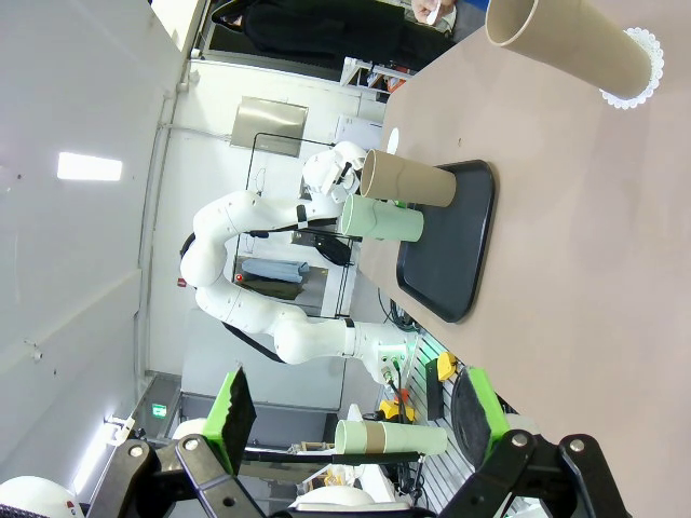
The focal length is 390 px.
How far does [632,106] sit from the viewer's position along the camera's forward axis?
29.5 cm

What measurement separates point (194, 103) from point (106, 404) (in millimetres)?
3430

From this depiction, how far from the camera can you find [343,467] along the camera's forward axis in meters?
1.26

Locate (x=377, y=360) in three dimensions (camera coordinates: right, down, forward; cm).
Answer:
(7.7, 26.6, 110.7)

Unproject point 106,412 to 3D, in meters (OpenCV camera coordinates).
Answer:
(-2.472, 1.457, 3.243)

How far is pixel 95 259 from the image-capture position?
2894 mm

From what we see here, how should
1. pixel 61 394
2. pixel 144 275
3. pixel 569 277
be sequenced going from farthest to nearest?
pixel 144 275, pixel 61 394, pixel 569 277

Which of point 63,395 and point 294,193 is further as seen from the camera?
point 294,193

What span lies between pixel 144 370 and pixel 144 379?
133mm

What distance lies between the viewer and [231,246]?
4.29 meters

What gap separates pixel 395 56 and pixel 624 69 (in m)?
2.40

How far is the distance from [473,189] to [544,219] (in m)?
0.18

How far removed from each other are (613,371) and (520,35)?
30.3 centimetres

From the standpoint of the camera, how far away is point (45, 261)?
6.961 ft

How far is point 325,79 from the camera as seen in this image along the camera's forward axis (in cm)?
420.4

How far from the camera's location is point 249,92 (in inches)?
160.49

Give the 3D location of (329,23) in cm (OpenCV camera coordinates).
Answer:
(-12.6, -148.6, 204.9)

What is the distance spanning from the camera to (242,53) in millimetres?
4046

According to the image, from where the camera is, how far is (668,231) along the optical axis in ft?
0.83

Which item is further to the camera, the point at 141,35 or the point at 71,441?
the point at 141,35

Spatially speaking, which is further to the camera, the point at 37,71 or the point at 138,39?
the point at 138,39

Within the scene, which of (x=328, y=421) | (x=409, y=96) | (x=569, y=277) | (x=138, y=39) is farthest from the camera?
(x=328, y=421)

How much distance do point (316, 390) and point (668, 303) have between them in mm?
4700
